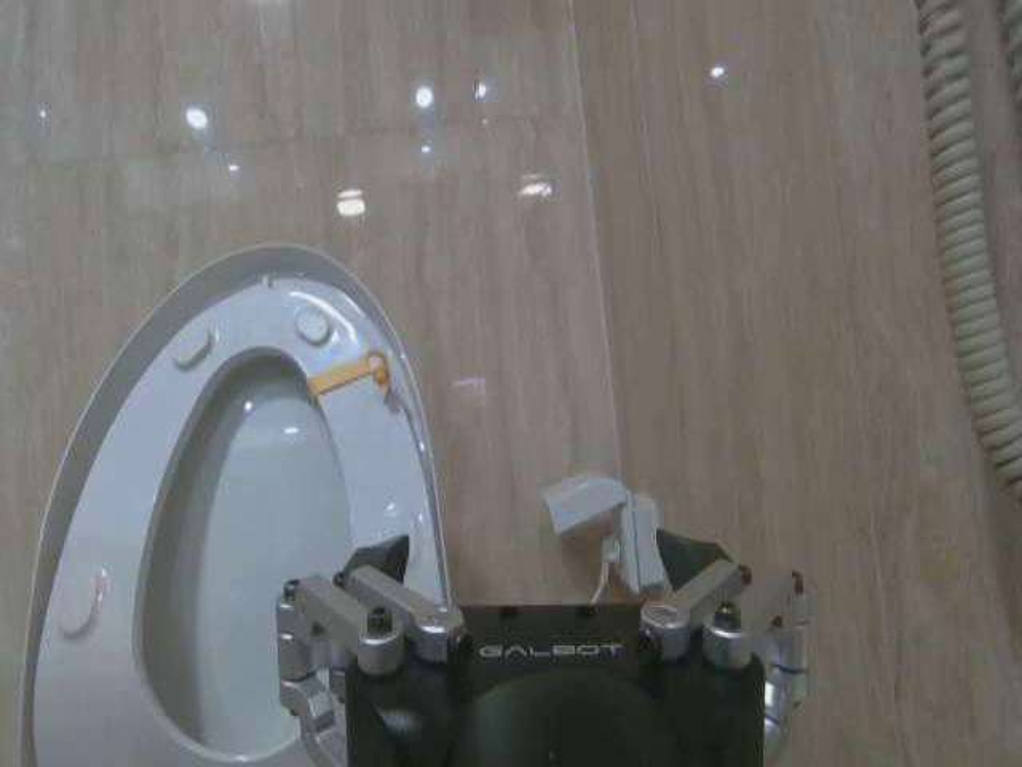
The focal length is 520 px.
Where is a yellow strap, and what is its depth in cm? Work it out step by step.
Location: (374, 366)
Opposite edges: (309, 378), (388, 369)
Span in the image = sqrt((388 - 309)^2 + (378 - 369)^2) = 80 px
Actual span: about 8.7 cm
Distance from the camera = focal length * actual span / span in the image = 520 * 8.7 / 80 = 56.5 cm
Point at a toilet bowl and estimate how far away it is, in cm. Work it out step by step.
Location: (249, 446)
Opposite edges: (50, 506), (436, 506)
Span in the image = 436 - 50 = 386 px
Actual span: about 38.5 cm
Distance from the camera = focal length * actual span / span in the image = 520 * 38.5 / 386 = 51.9 cm
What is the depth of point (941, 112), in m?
0.280
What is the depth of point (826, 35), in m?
0.360
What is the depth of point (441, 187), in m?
0.881
